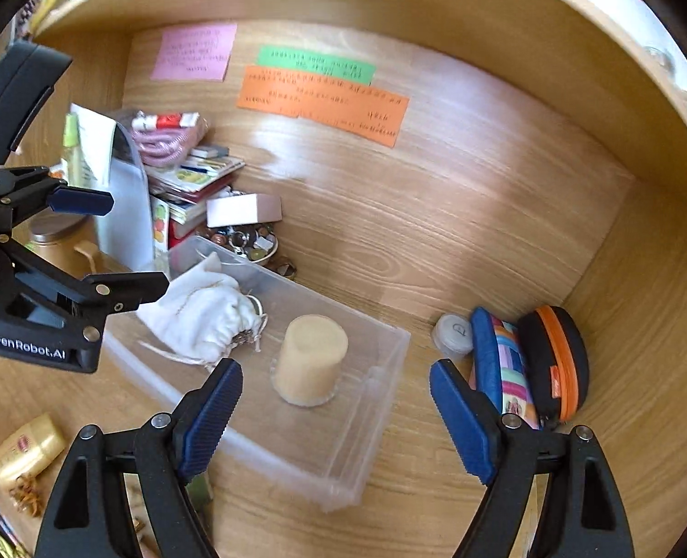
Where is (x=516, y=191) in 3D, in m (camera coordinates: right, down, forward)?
(0.209, -0.108, 0.282)

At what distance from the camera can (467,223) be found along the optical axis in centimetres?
32.1

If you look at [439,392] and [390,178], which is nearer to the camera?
[439,392]

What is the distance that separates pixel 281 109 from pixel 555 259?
1.334 ft

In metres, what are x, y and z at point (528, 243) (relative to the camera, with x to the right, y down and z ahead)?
(0.242, -0.048, 0.308)

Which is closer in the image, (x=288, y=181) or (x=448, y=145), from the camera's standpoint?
(x=448, y=145)

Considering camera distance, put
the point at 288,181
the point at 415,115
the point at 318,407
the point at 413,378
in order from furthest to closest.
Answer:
the point at 288,181, the point at 413,378, the point at 415,115, the point at 318,407

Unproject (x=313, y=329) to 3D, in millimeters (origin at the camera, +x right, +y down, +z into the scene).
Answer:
(-25, 43, 236)

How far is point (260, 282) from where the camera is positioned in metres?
0.282

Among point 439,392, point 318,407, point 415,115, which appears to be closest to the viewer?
point 439,392

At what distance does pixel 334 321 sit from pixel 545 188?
29.8 cm

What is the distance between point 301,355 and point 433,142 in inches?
10.38

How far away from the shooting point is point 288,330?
23.0 centimetres

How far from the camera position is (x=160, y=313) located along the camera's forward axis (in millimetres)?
228

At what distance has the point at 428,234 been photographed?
1.119 feet

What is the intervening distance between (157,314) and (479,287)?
391 millimetres

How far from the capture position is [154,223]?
27.6cm

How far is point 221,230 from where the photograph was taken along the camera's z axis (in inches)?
12.96

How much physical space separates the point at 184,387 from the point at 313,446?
131mm

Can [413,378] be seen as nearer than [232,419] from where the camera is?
No

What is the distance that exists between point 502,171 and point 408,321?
9.52 inches

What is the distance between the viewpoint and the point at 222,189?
1.083 ft

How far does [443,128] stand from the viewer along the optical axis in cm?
26.9
